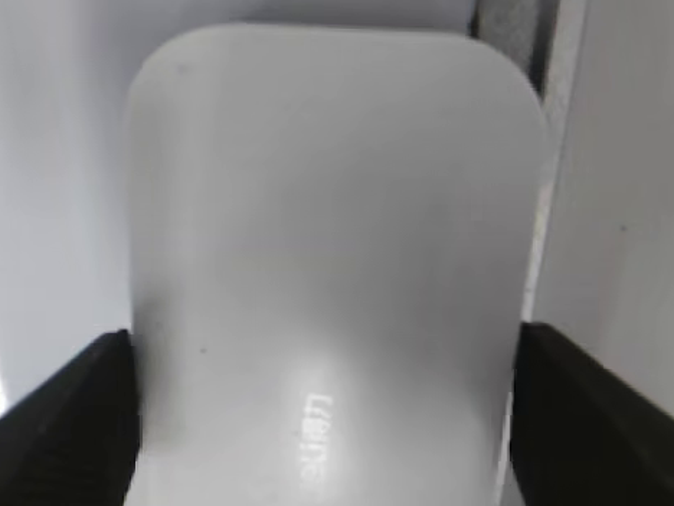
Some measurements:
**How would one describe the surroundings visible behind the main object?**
Plain, pale grey surfaces

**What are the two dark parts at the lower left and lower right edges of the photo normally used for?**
Gripping objects

**Depth reading at point [540, 359]?**
About 4.1 inches.

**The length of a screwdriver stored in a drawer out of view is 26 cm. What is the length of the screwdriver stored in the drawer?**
26 cm

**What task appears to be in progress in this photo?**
A gripper appears to be grasping or about to grasp a pale object with rounded corners.

